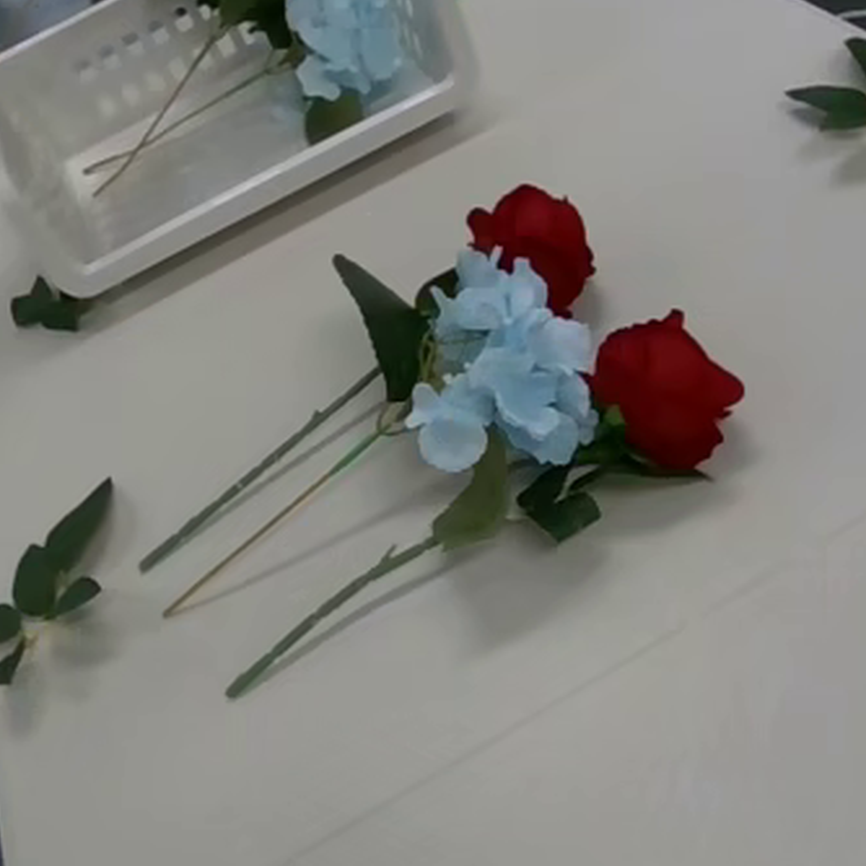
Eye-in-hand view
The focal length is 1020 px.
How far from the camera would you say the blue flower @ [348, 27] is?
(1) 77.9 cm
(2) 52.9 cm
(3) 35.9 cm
(1)
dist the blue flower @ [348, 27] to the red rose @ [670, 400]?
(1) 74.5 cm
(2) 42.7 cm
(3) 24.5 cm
(2)
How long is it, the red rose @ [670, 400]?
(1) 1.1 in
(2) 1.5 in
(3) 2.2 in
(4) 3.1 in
(4)
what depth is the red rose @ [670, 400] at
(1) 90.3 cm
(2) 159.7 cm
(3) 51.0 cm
(3)
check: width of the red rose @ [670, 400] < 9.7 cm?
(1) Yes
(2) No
(1)
